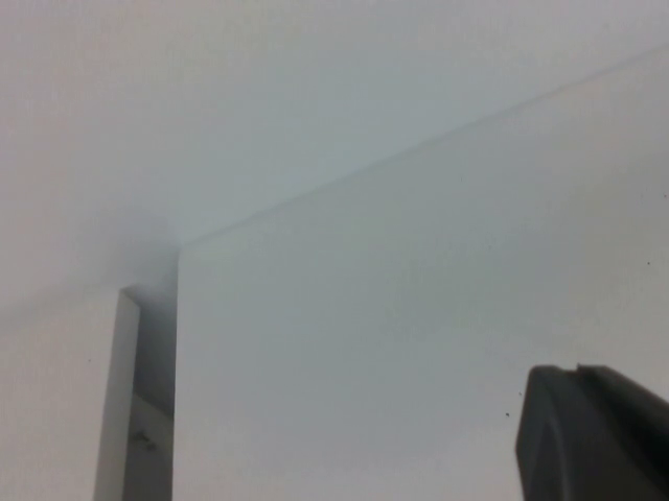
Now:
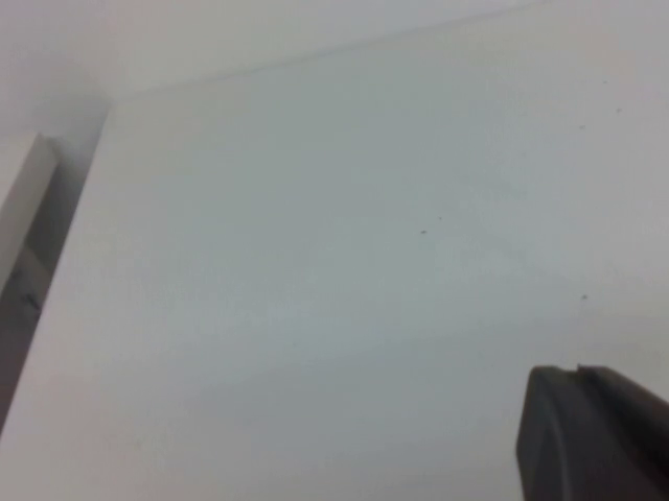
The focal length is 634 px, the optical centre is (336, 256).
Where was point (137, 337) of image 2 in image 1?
out of view
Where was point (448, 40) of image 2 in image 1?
[486, 147]
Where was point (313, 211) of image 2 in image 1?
[392, 394]
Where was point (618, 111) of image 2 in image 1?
out of view
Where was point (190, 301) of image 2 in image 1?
out of view
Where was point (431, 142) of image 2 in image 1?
[492, 295]
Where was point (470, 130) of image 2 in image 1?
[530, 277]
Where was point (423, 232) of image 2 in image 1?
[506, 420]
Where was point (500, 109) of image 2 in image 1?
[555, 245]
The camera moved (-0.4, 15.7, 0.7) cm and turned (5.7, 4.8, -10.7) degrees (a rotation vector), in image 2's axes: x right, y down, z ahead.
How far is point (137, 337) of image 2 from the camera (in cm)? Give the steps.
Same point in image 1: out of view, so can't triangulate
Estimated depth ≈ 33.8 cm
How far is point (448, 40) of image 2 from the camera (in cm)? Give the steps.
Same point in image 1: (486, 147)
Lens distortion: small
Without the rotation = (486, 147) rotated by (-5.7, -4.8, 10.7) degrees = (441, 236)
Parallax in y = 236 - 40 = 196 px
Pixels from centre = 236 - 256 = -20 px
Depth = (focal length · move down - pixels from centre · move ahead) / parallax = (634 · 15.7 - (-20) · 0.7) / 196 = (9953.8 - (-14)) / 196 = 9967.8 / 196 = 50.9 cm
